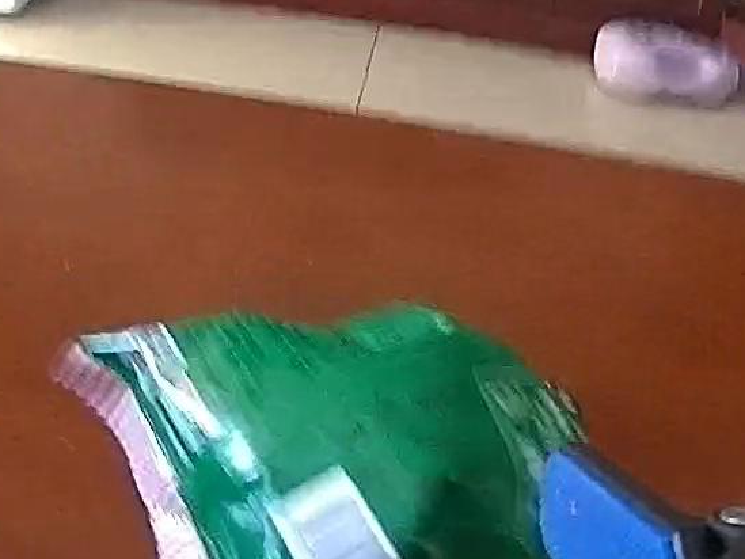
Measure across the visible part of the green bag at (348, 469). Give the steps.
Real span ≈ 9.6 cm
Opposite edges: (160, 558), (539, 380)
Span in pixels = √((539 - 160)² + (558 - 380)²) = 419 px
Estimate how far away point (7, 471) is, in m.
0.280
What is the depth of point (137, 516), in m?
0.270
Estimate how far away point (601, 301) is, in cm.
37.6
